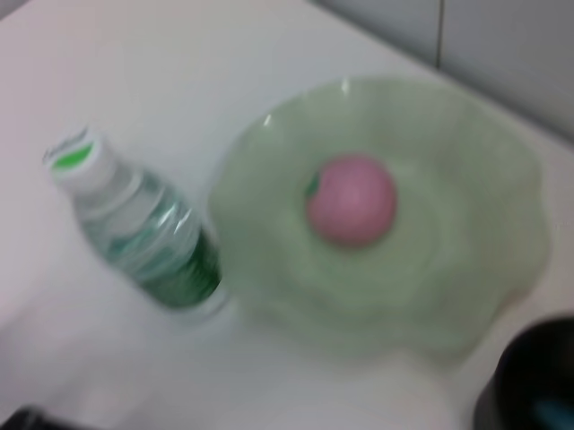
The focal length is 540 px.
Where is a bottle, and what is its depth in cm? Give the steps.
Pixel: (138, 223)
Endpoints: (104, 259), (174, 189)
Span in the image = sqrt((174 - 104)**2 + (259 - 189)**2) = 99 px
Real span ~ 5.4 cm
Distance = focal length * real span / span in the image = 540 * 5.4 / 99 = 29.5 cm
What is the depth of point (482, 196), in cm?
37.6
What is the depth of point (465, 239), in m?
0.38
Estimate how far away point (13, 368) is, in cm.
40.2
